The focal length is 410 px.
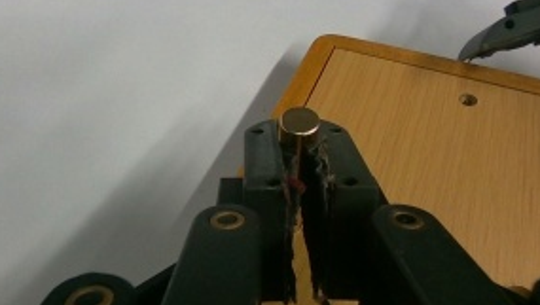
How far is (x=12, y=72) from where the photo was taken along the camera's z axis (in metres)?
0.124

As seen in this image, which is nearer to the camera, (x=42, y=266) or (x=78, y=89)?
(x=42, y=266)

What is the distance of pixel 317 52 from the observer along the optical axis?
15.6cm

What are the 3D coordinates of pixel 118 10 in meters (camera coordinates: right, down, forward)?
(-0.057, -0.053, 0.150)

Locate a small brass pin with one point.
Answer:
(302,125)

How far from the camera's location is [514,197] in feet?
0.384

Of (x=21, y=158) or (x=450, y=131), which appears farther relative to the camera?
(x=450, y=131)

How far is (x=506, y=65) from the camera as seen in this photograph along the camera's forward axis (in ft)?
0.805

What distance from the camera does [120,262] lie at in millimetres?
115

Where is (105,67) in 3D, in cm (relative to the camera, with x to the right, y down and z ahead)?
(-5.7, -2.9, 13.8)

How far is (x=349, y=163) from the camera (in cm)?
6.9

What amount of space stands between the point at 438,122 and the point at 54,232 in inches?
4.83

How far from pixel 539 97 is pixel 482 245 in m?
0.077

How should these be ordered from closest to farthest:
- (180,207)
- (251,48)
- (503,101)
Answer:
(180,207), (503,101), (251,48)

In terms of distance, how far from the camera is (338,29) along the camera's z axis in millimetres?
198

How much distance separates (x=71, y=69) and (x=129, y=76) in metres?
0.019

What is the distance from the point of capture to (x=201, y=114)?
0.480ft

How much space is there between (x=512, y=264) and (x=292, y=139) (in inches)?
2.78
